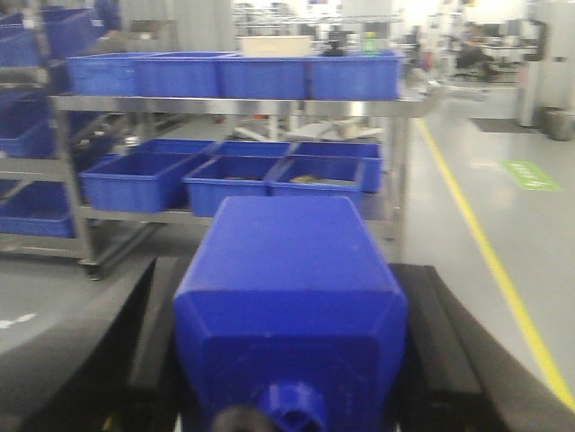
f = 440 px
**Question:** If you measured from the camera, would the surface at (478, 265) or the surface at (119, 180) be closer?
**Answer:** the surface at (119, 180)

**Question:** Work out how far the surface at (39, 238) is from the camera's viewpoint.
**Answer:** 2.23 meters

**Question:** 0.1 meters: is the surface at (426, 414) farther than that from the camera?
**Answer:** no

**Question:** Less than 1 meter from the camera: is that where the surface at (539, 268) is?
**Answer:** no

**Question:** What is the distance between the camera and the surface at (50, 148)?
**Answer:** 2.07 meters

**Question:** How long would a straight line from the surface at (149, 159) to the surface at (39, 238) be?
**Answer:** 0.66 meters

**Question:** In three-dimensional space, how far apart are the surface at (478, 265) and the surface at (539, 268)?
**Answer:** 0.29 meters

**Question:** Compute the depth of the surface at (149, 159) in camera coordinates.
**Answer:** 2.29 meters

